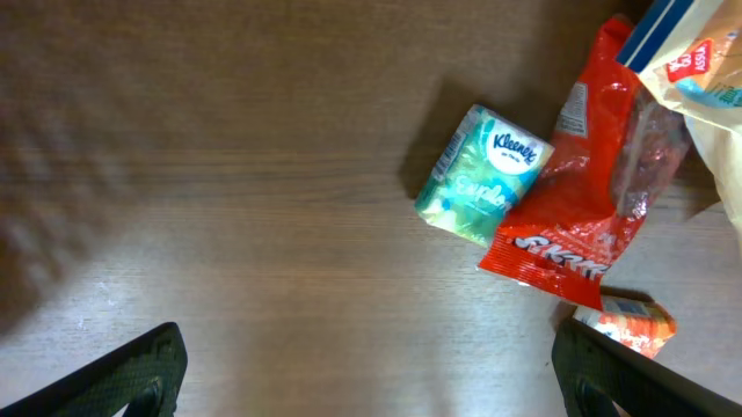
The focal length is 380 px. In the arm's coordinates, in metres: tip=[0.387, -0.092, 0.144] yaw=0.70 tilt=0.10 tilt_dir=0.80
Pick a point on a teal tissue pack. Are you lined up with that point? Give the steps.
Teal tissue pack: at (493, 160)
Spot straight below the gripper: (347, 156)
Error right in the image ≈ 0.082 m
Error up in the image ≈ 0.004 m
Image right, in the arm's axes = (cos(yaw), sin(yaw)) = (cos(0.70), sin(0.70)) = (0.765, 0.644)
Image up, in the arm's axes = (-sin(yaw), cos(yaw)) = (-0.644, 0.765)
Move = error right · image right + error up · image up = 0.082 · (0.765, 0.644) + 0.004 · (-0.644, 0.765) = (0.060, 0.056) m
Goal = tip + move = (0.387, -0.092) + (0.060, 0.056) = (0.447, -0.036) m
Length of the move = √(0.060² + 0.056²) = 0.082 m
Lined up (within 0.02 m)? 0.082 ≥ 0.02, so no
